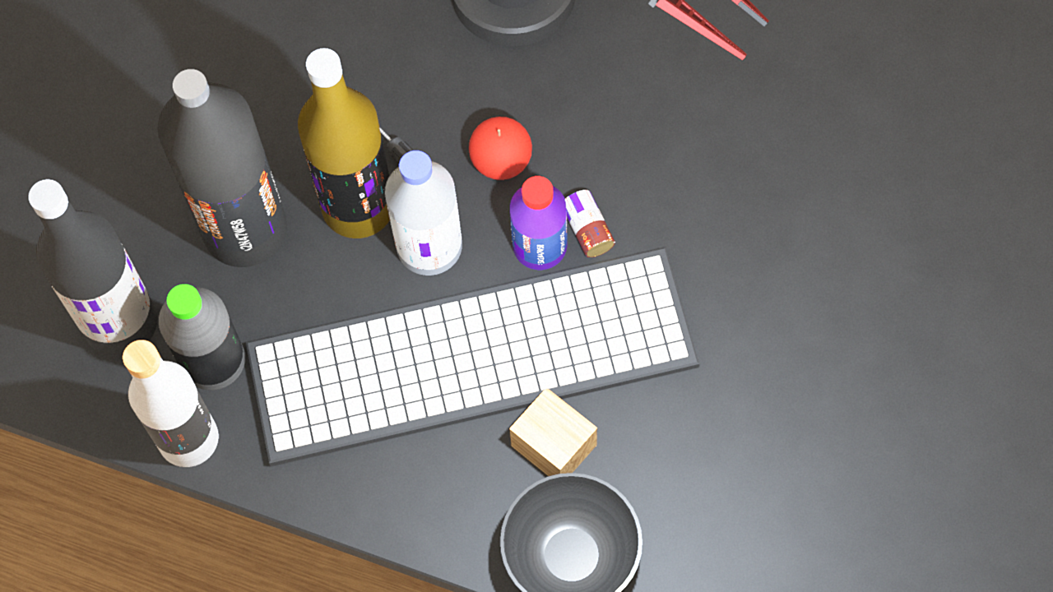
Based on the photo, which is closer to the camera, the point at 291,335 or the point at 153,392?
the point at 153,392

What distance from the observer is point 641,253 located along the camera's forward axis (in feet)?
6.58

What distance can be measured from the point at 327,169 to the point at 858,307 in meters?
0.55

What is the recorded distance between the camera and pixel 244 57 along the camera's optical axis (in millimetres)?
2117

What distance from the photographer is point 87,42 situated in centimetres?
212.9

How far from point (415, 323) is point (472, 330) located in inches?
2.26

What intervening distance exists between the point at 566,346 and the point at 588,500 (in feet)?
0.53

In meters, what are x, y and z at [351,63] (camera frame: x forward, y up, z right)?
(2.111, 0.248, -0.187)

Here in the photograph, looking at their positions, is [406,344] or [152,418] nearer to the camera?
[152,418]

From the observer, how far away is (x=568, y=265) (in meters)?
2.02

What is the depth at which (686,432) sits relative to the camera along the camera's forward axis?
1.95 metres

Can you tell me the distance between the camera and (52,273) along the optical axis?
1814mm

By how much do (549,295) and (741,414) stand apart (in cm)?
22.5

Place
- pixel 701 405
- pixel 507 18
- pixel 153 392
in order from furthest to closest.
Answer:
pixel 507 18
pixel 701 405
pixel 153 392

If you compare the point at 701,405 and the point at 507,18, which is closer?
the point at 701,405

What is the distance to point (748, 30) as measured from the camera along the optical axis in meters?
2.11

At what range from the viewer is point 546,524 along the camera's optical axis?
6.253 feet

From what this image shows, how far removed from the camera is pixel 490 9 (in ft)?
6.86

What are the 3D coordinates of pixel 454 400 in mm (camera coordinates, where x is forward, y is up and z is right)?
(1946, -103, -71)

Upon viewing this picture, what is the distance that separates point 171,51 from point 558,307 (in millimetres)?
514

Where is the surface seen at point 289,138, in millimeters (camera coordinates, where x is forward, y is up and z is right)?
(2079, 166, -249)

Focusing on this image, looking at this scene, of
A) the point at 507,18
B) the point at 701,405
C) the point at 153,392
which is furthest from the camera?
the point at 507,18

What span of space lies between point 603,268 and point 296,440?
1.154ft
